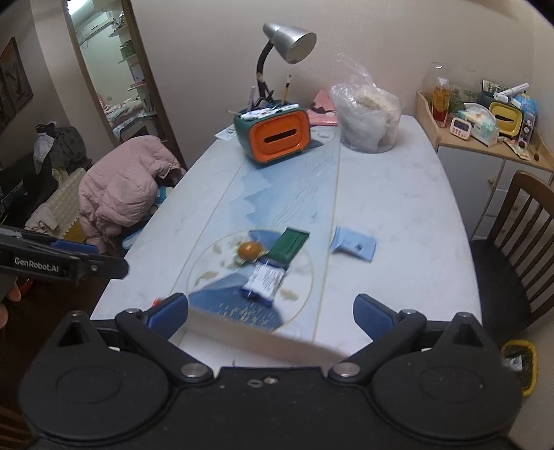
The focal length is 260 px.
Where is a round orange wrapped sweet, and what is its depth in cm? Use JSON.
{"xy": [249, 250], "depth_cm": 49.6}
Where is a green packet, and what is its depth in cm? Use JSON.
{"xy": [289, 245], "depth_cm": 50.9}
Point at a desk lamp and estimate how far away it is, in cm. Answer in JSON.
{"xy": [287, 42], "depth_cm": 62.7}
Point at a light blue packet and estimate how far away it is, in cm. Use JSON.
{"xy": [353, 244], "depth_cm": 47.6}
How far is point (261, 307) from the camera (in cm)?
43.8
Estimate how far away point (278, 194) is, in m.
0.641
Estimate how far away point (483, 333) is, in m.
0.062
